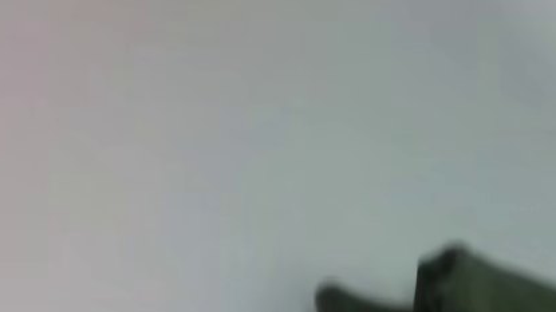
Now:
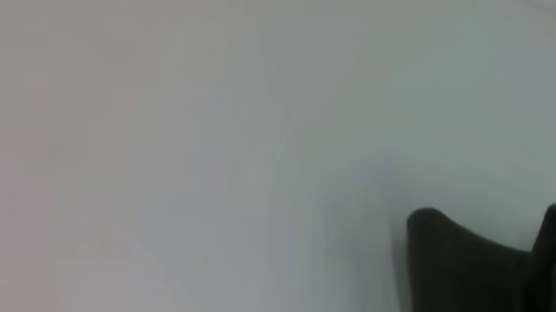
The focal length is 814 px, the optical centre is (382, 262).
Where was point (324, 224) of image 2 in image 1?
[252, 305]
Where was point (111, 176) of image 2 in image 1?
[80, 296]
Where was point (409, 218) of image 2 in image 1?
[316, 291]
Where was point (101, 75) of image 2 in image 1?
[56, 226]
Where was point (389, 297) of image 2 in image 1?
out of view
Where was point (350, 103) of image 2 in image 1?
[254, 216]
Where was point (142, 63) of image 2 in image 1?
[86, 212]
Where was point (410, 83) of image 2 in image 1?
[299, 194]
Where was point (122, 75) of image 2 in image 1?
[72, 223]
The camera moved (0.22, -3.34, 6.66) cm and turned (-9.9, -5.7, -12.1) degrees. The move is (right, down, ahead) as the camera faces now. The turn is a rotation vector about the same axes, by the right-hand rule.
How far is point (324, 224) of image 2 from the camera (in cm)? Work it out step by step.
Match in image 1: (252, 305)
Lens distortion: small
Corrected for the turn = (252, 305) rotated by (9.9, 5.7, 12.1) degrees = (342, 145)
Disparity in y = 145 − 224 = -79 px
Pixels from centre = 145 − 262 = -117 px
Depth = (focal length × move down − pixels from centre × move ahead) ÷ disparity = (814 × (-3.34) − (-117) × 6.66) ÷ (-79) = (-2718.76 − (-779.22)) ÷ (-79) = -1939.54 ÷ (-79) = 24.6 cm
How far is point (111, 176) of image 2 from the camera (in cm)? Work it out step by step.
Match in image 1: (80, 296)
Lens distortion: small
Corrected for the turn = (80, 296) rotated by (9.9, 5.7, 12.1) degrees = (180, 102)
Disparity in y = 102 − 176 = -74 px
Pixels from centre = 102 − 262 = -160 px
Depth = (focal length × move down − pixels from centre × move ahead) ÷ disparity = (814 × (-3.34) − (-160) × 6.66) ÷ (-74) = (-2718.76 − (-1065.6)) ÷ (-74) = -1653.16 ÷ (-74) = 22.3 cm
